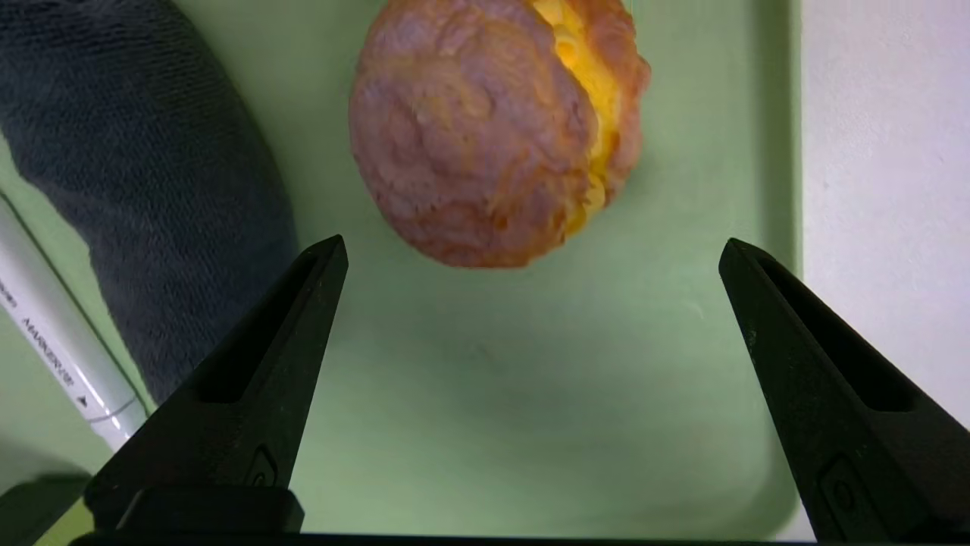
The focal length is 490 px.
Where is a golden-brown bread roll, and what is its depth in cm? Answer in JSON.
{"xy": [500, 84], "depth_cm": 10.0}
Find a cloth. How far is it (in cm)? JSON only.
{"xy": [129, 130], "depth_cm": 11.5}
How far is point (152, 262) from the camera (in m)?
0.130
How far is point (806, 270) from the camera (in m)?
0.170
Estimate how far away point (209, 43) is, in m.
0.152
